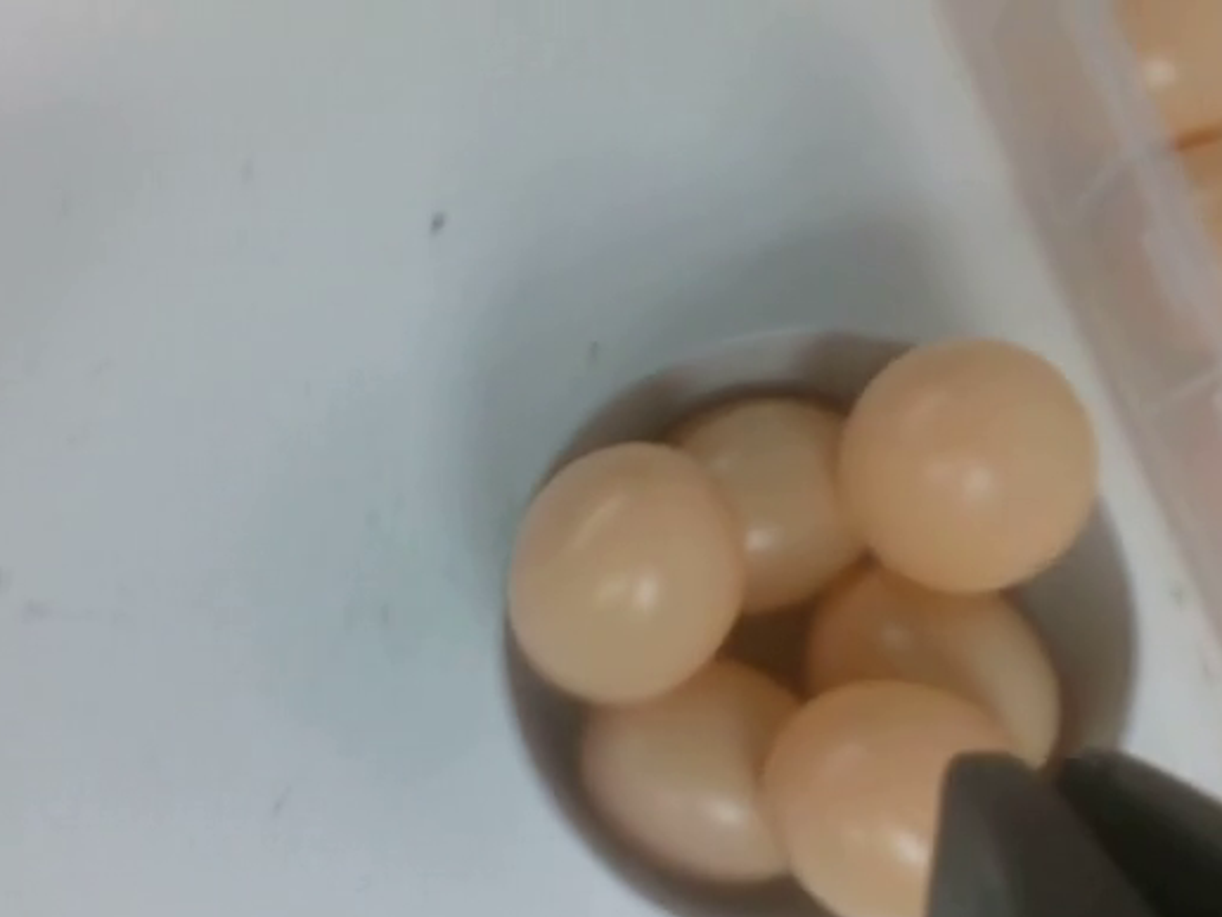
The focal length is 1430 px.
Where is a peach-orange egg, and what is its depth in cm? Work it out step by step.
Pixel: (624, 591)
Edge pixels: (625, 444), (625, 700)
Span in the image = 700 - 444 = 256 px
Real span ~ 4.6 cm
Distance = focal length * real span / span in the image = 1430 * 4.6 / 256 = 25.7 cm
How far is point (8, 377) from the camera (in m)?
0.338
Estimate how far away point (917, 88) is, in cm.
35.0
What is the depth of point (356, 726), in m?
0.319
